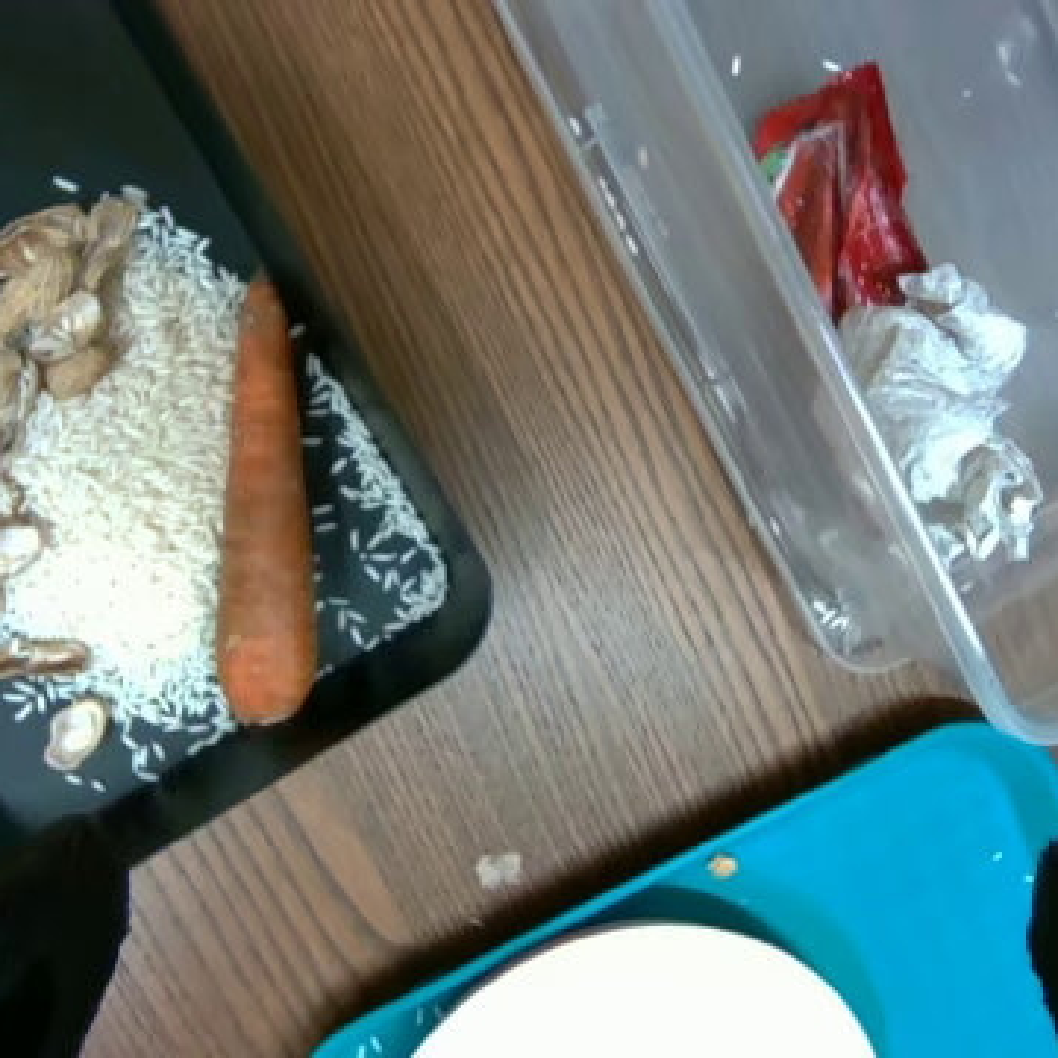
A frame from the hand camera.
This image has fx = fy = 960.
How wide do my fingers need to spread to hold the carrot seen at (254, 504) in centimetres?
Somewhere near 2.3 centimetres.
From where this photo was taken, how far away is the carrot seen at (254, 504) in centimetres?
That's 27.1 centimetres.
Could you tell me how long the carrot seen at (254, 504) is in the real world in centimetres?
My estimate is 12.8 centimetres.
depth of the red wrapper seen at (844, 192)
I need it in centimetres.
The depth is 28.7 centimetres.
